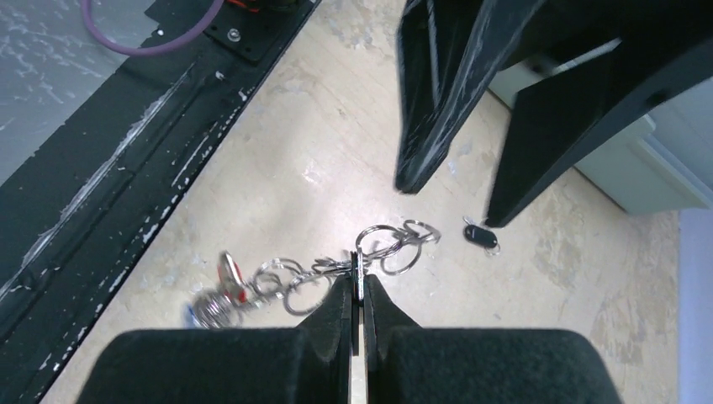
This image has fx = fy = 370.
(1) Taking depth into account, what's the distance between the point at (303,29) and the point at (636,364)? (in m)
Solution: 0.638 meters
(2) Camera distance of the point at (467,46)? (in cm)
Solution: 12.4 centimeters
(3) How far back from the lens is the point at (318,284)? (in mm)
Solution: 366 millimeters
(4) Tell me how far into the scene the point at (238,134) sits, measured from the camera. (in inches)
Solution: 14.9 inches
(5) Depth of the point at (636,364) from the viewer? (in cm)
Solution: 50.8 centimeters
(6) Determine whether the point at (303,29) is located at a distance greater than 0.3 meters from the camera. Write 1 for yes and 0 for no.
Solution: 1
